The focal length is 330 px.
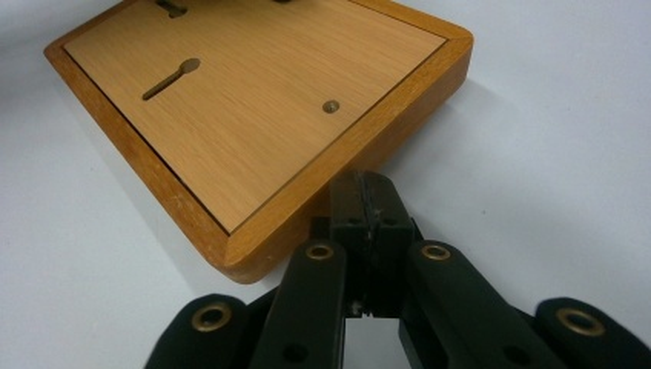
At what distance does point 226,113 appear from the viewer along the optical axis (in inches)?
5.25

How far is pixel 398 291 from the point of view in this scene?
75mm

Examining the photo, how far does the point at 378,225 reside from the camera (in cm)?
7.2

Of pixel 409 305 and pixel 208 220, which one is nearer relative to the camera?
pixel 409 305

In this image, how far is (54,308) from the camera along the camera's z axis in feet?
0.414

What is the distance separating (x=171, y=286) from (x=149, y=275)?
0.011m

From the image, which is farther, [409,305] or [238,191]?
[238,191]

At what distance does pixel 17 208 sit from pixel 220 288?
0.108 m

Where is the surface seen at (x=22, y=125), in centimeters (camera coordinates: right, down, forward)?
(-16.1, -3.1, 17.6)

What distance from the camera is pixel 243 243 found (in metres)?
0.104

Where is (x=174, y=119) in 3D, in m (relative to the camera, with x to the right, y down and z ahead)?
(-0.061, -0.026, 0.135)

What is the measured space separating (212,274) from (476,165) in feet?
0.368

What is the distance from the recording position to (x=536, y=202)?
12.4 centimetres

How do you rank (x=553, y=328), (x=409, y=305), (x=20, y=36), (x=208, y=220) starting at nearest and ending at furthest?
(x=553, y=328) < (x=409, y=305) < (x=208, y=220) < (x=20, y=36)

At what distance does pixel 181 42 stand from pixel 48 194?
3.70 inches

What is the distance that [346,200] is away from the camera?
82 mm

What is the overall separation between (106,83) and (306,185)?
119mm

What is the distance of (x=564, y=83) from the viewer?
5.86 inches

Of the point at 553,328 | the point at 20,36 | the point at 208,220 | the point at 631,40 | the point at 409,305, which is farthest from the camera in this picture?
the point at 20,36

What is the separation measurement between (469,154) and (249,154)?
88 mm

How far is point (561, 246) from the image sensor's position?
0.380 ft

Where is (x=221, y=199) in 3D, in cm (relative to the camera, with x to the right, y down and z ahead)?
(-3.5, 0.5, 11.4)

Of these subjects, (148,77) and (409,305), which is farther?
(148,77)
